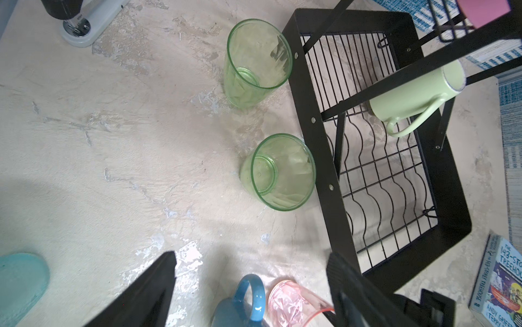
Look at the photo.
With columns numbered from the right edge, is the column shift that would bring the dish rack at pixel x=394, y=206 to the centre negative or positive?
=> positive
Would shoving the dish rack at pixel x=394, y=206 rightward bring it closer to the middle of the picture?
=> no
